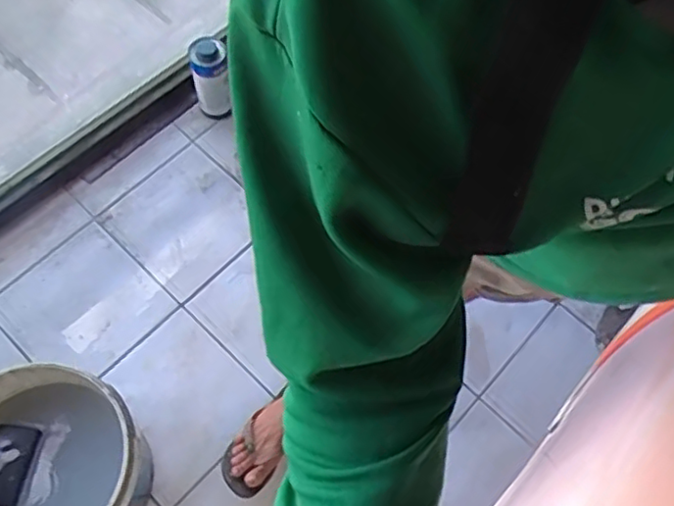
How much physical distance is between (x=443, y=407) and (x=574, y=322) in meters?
1.275

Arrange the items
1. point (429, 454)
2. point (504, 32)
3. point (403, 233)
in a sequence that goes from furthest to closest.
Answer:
1. point (429, 454)
2. point (403, 233)
3. point (504, 32)

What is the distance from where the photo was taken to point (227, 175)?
1.537m

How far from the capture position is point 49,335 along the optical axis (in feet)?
4.685

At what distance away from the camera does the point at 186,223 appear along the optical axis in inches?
59.75

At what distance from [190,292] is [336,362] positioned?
1.170 m

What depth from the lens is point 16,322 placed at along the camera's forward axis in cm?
141.4

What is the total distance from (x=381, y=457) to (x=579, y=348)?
1.308 m

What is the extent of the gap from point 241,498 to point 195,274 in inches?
19.70

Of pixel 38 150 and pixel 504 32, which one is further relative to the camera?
pixel 38 150

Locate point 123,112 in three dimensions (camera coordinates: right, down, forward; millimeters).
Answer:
(-501, -331, 1502)

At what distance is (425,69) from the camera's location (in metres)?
0.232

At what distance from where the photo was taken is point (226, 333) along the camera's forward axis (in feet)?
4.733

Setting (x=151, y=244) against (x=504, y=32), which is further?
(x=151, y=244)

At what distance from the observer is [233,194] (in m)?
1.503

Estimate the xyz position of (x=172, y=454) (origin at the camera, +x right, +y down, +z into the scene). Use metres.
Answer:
(-0.336, 0.412, 1.308)

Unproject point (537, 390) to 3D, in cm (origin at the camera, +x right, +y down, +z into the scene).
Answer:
(46.9, 32.2, 149.5)

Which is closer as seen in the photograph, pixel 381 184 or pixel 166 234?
pixel 381 184

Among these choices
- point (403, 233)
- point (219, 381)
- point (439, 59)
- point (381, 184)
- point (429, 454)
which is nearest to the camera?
point (439, 59)

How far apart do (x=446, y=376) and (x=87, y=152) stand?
132.5 centimetres

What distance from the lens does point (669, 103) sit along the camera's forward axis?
0.800ft

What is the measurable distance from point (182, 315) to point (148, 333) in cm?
8.3

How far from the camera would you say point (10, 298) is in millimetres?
1435
